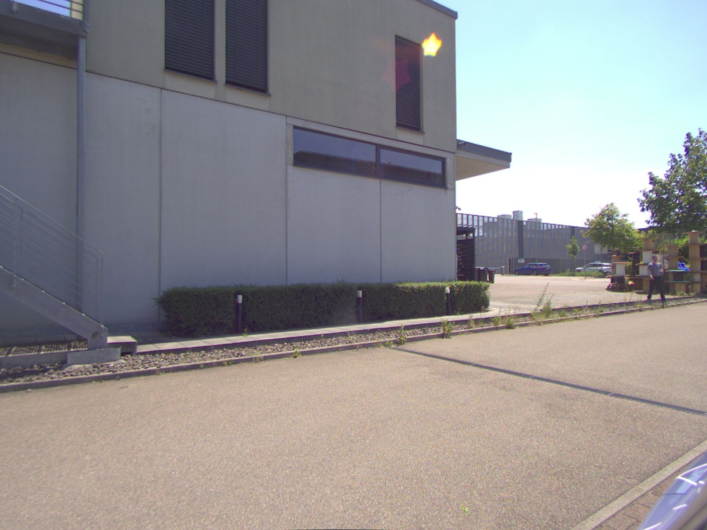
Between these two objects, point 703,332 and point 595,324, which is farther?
point 595,324

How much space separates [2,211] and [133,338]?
3024mm

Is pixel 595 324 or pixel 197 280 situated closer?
pixel 197 280

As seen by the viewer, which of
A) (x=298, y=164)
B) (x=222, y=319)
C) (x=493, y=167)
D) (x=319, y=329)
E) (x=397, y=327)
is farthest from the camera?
(x=493, y=167)

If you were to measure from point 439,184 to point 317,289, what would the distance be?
5.87m

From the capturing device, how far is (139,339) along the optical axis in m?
7.57

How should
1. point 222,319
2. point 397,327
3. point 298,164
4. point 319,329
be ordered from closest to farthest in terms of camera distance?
point 222,319
point 319,329
point 397,327
point 298,164

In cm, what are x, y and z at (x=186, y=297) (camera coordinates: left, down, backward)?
(304, 56, -789)

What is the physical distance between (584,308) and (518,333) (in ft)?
17.5

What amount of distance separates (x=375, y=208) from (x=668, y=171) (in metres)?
29.7

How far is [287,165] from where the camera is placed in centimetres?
1049

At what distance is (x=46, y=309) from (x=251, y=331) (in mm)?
3457

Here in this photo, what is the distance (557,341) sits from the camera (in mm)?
8610

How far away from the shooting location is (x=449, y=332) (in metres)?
9.56

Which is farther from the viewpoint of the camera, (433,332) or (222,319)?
(433,332)

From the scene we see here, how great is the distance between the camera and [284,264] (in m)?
10.4

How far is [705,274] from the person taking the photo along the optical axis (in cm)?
2097

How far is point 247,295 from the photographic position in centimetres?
869

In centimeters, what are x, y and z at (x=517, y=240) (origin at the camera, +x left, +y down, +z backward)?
(-2739, -404, -7449)

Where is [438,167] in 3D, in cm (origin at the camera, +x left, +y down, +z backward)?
(-270, -301, -1412)

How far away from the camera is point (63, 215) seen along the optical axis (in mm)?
7851

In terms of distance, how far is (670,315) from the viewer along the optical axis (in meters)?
13.1

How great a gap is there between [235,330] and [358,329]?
2.43m
